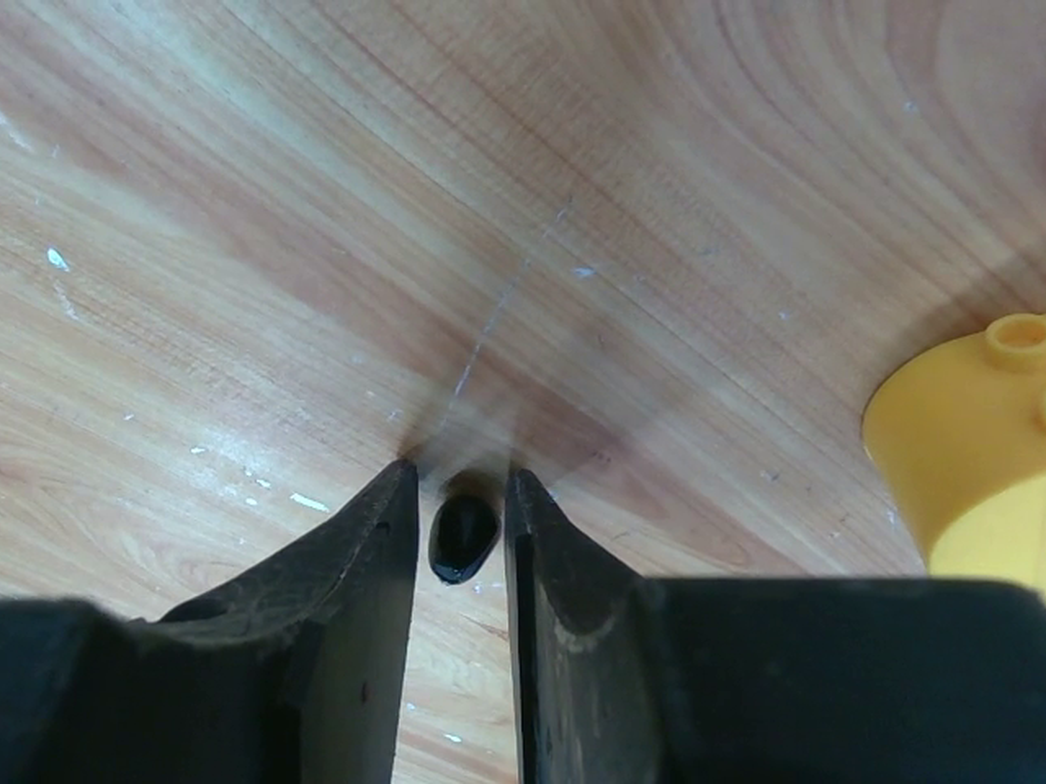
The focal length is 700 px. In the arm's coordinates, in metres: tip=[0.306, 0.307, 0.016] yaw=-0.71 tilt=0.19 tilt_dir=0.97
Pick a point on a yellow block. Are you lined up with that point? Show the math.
Yellow block: at (1027, 425)
Where the gripper would land: (460, 472)
Gap right in the image: about 0.088 m
Gap up in the image: about 0.037 m
Image right, in the arm's axes = (cos(yaw), sin(yaw)) = (cos(-0.71), sin(-0.71)) = (0.758, -0.652)
Image up, in the arm's axes = (-sin(yaw), cos(yaw)) = (0.652, 0.758)
Move = gap right * image right + gap up * image up = 0.088 * (0.758, -0.652) + 0.037 * (0.652, 0.758) = (0.091, -0.029) m
Target = tip + move = (0.306, 0.307) + (0.091, -0.029) = (0.397, 0.278) m
Distance to move = sqrt(0.091^2 + (-0.029)^2) = 0.096 m
Lined up (within 0.02 m)? 0.096 >= 0.02, so no
